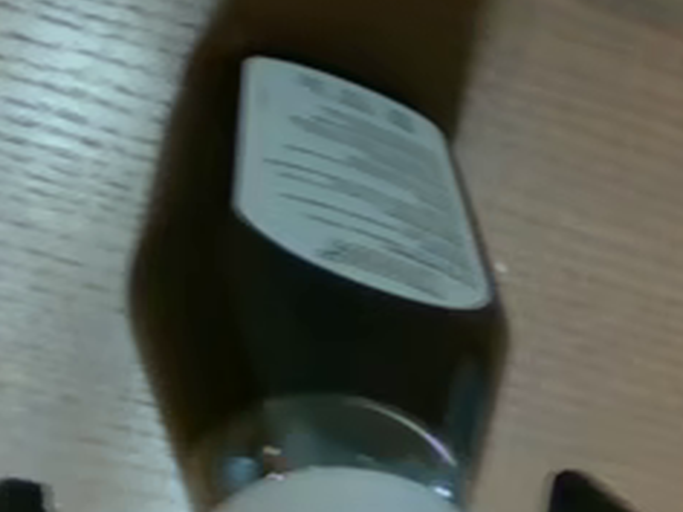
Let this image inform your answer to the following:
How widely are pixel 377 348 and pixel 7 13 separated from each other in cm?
9.4

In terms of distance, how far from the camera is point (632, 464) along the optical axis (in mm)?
227

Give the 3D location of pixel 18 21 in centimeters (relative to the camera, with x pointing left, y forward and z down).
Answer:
(5.5, 15.5, -4.0)

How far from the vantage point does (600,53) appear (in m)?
0.167

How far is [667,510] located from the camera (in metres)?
0.237

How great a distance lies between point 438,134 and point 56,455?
120 millimetres

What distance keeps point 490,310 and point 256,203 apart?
0.033 meters

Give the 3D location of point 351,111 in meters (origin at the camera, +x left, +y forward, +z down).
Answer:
(-0.001, 0.144, -0.022)

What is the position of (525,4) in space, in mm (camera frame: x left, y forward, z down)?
(-31, 160, -43)

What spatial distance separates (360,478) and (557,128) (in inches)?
4.10

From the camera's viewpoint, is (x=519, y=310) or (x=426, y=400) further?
(x=519, y=310)

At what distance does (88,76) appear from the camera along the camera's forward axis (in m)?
0.162

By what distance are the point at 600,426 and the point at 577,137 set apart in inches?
2.97

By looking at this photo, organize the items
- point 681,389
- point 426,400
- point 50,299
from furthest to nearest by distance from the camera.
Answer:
point 681,389 → point 50,299 → point 426,400

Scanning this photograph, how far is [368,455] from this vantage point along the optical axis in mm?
92

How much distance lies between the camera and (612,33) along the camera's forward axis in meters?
0.165

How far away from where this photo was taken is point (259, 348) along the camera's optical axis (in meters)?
0.104

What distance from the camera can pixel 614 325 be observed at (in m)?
0.202

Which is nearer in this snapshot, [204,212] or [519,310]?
[204,212]

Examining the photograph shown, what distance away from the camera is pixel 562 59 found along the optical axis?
0.166m

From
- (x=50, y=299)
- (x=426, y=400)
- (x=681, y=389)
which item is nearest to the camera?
(x=426, y=400)
